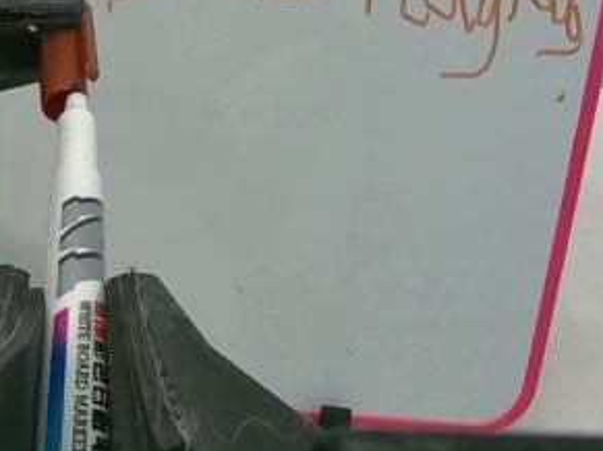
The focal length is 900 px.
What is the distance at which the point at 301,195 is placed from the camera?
0.39 m

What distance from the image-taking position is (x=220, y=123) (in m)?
0.37

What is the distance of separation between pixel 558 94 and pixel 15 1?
0.848 ft

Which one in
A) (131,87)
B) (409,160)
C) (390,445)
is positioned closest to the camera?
(390,445)

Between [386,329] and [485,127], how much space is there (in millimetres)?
96

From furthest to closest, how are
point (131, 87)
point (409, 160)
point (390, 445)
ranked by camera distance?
1. point (409, 160)
2. point (131, 87)
3. point (390, 445)

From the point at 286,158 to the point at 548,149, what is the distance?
0.11m

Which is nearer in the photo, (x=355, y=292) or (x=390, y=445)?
(x=390, y=445)

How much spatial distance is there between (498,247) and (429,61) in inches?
3.40

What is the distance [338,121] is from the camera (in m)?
0.38

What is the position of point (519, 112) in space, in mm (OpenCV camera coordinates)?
(86, -47, 396)

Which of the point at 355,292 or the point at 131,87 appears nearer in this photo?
the point at 131,87

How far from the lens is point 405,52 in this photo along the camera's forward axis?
0.38 meters

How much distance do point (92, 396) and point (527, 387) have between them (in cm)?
34.3

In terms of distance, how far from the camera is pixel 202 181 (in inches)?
14.93

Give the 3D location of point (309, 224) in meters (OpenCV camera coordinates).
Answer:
(0.002, -0.001, 0.393)

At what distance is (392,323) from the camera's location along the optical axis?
1.355 feet

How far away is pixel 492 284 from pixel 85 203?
0.946 ft

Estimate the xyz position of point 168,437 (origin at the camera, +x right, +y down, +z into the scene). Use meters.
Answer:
(-0.011, 0.018, 0.077)

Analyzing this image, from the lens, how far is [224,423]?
8.3 cm

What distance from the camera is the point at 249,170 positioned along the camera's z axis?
1.252 ft

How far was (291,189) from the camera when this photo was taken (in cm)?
38.7
